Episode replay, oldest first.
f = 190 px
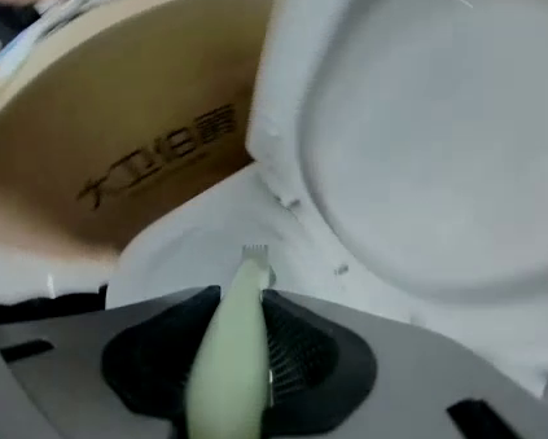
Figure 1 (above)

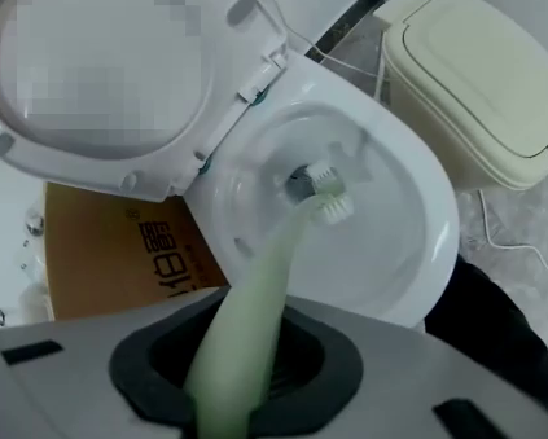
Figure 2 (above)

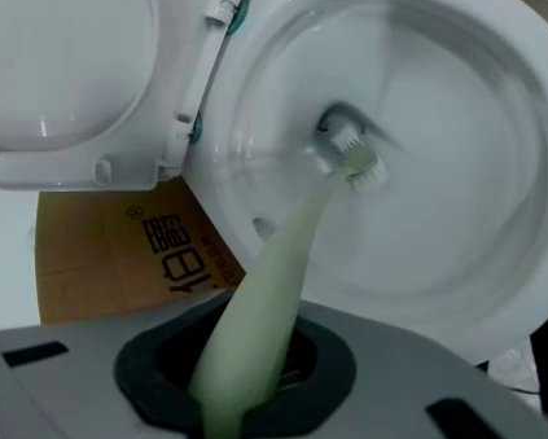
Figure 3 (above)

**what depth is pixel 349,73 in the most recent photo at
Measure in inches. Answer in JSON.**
{"value_in": 8.9}

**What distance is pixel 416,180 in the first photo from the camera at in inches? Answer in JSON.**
{"value_in": 5.3}

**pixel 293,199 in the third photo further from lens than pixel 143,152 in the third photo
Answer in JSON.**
{"value": true}

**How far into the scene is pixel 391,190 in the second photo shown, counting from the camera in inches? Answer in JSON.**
{"value_in": 11.3}

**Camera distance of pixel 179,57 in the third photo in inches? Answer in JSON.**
{"value_in": 6.3}

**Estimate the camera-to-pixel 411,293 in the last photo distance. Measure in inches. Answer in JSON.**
{"value_in": 7.4}

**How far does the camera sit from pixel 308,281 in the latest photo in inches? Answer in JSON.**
{"value_in": 9.0}

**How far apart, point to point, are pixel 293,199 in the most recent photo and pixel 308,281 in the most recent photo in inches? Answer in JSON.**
{"value_in": 5.1}

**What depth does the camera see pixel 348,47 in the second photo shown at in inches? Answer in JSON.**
{"value_in": 21.7}

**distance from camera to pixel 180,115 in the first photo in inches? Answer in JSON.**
{"value_in": 10.6}

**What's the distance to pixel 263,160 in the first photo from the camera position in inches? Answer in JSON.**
{"value_in": 11.3}

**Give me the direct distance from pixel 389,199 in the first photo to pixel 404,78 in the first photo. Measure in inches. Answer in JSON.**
{"value_in": 3.9}

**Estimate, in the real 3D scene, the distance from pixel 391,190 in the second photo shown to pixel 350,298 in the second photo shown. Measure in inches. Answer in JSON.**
{"value_in": 7.2}

